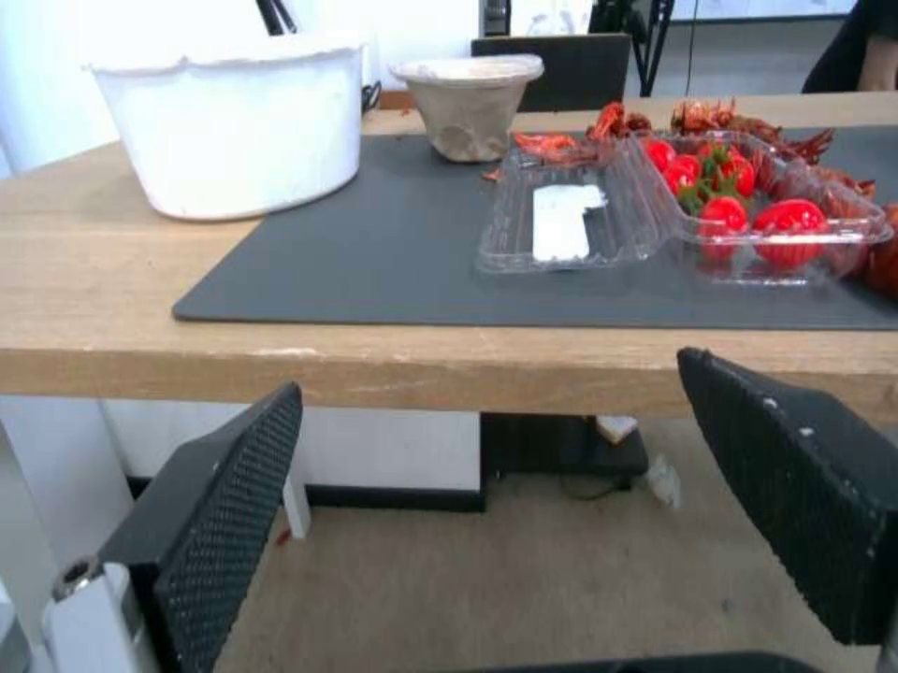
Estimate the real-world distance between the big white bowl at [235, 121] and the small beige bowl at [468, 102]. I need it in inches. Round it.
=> Roughly 7 inches.
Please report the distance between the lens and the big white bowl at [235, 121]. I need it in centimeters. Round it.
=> Roughly 33 centimeters.
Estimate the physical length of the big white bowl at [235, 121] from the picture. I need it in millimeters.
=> Roughly 187 millimeters.
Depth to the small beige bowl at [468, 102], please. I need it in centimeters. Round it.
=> Roughly 40 centimeters.
